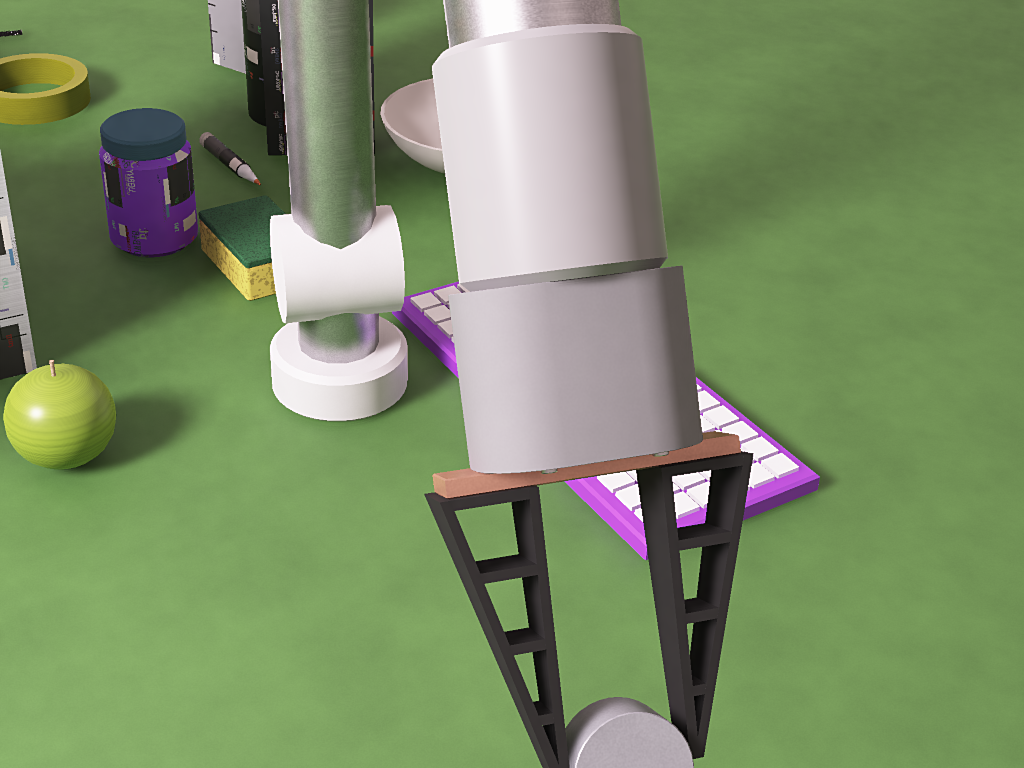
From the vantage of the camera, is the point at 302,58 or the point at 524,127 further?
the point at 302,58

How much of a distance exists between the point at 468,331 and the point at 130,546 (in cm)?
48.1

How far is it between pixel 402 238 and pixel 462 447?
267 mm

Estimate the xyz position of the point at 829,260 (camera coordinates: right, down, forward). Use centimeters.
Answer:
(24.2, -9.4, 116.1)

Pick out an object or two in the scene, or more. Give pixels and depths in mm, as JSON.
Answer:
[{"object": "sponge", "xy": [242, 243], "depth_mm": 1080}, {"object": "jar", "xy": [148, 182], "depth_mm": 1084}]

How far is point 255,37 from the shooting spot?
4.171 feet

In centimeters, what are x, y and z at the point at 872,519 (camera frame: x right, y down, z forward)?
(21.5, 8.1, 90.7)

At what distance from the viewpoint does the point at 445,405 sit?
98.5cm

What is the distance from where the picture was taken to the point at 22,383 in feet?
2.927

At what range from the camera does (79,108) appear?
4.337 feet

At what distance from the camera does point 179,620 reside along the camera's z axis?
813 mm

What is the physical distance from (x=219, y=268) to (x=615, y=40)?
72.4 cm

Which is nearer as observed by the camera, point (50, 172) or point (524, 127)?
point (524, 127)

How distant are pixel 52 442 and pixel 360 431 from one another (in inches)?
7.38

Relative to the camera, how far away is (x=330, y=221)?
0.905 m

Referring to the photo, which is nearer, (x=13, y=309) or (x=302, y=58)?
(x=302, y=58)

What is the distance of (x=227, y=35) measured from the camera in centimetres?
139.3

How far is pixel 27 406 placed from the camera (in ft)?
2.887
